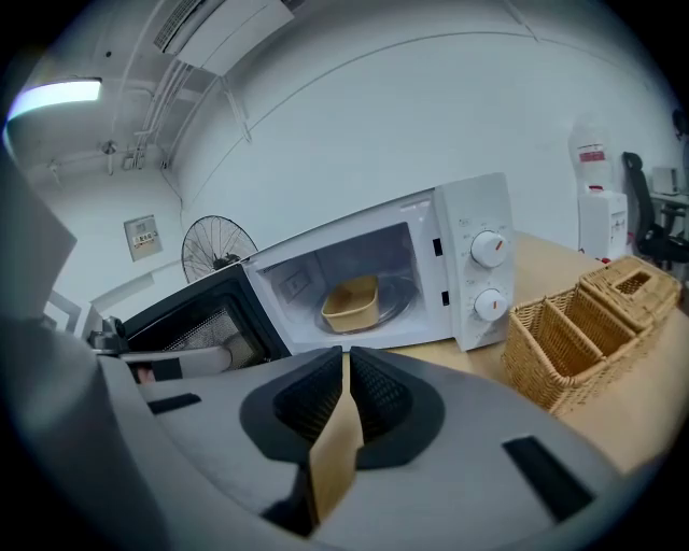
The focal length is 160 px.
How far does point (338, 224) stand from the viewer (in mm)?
222

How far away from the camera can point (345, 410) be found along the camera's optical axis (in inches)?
8.24

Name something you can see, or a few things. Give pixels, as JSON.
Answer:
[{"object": "round glass turntable", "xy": [389, 306]}]

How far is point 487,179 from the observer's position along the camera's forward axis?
0.128m

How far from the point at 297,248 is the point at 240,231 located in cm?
103.6

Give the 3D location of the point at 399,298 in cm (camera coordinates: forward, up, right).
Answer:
(36.5, -6.0, 12.5)

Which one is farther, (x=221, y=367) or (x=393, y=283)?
(x=393, y=283)

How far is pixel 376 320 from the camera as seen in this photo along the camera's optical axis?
0.300m

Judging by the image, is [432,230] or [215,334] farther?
[215,334]

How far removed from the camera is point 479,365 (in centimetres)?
18.8

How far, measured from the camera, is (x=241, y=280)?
0.920 ft

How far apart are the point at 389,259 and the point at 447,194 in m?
0.348

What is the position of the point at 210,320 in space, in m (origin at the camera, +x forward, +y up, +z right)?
(0.226, -0.081, -0.233)

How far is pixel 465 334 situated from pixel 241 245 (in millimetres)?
1269

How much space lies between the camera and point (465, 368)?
196 millimetres

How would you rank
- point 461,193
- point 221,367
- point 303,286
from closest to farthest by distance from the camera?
point 221,367 < point 461,193 < point 303,286

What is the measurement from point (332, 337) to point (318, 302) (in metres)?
0.177

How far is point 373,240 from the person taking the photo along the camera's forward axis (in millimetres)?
488
